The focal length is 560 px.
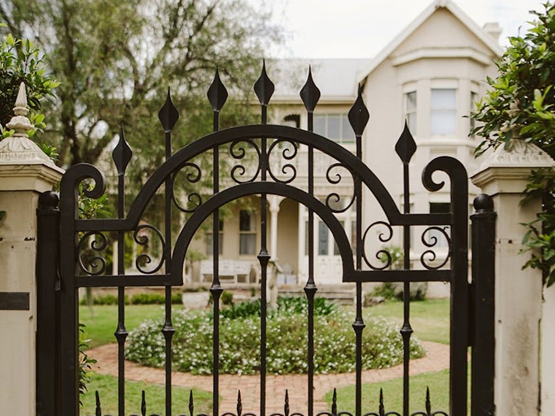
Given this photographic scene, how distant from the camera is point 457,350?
255 cm

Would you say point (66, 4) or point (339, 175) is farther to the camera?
point (66, 4)

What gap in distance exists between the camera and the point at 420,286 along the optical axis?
16869 millimetres

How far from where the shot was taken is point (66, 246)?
2601 millimetres

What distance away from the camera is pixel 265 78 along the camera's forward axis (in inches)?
104

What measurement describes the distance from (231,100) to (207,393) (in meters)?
6.14

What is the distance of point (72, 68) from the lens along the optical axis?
10.1 meters

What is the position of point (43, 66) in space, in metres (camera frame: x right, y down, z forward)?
(-1.42, -0.86, 3.45)

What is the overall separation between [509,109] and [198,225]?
1.52m

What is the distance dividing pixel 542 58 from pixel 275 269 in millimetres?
9673

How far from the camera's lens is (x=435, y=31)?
17751 millimetres

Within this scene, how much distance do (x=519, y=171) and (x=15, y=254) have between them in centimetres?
224

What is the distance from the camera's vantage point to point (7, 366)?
2476 mm

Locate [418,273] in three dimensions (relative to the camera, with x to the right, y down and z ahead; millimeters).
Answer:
(651, 304, 2583)

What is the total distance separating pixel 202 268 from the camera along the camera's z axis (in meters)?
20.1

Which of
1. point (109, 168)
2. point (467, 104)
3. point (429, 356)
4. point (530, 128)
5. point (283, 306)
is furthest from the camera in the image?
point (467, 104)

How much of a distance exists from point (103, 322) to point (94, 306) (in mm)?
5076

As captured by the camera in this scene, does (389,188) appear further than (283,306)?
Yes

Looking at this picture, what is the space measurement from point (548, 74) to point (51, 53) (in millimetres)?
9024

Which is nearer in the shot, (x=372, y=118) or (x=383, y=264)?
(x=383, y=264)

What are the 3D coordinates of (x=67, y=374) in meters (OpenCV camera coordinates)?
(-0.97, 0.77, 2.56)

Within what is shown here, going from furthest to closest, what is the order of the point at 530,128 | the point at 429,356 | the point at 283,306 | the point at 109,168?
the point at 109,168
the point at 283,306
the point at 429,356
the point at 530,128

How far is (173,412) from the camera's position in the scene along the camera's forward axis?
258 inches
